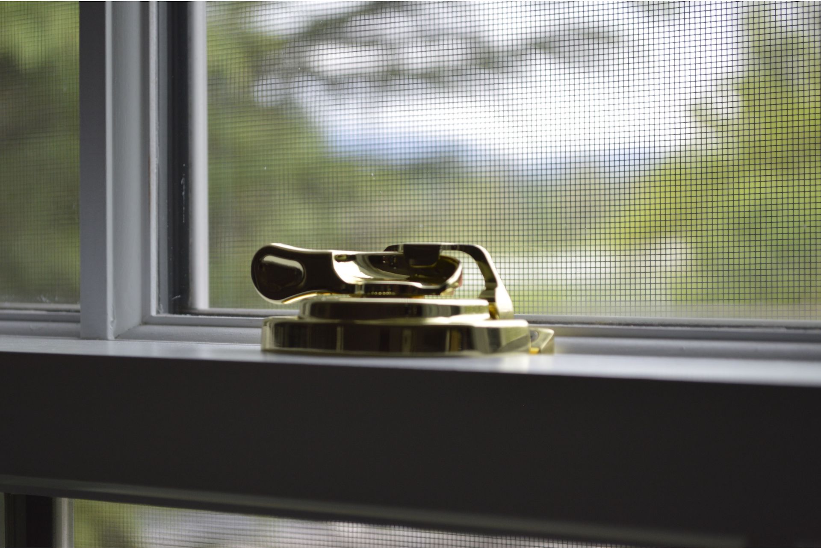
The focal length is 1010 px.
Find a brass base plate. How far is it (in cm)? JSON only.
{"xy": [402, 335], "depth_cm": 21.1}
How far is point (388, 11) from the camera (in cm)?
26.9
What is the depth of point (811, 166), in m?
0.234
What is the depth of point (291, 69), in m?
0.277
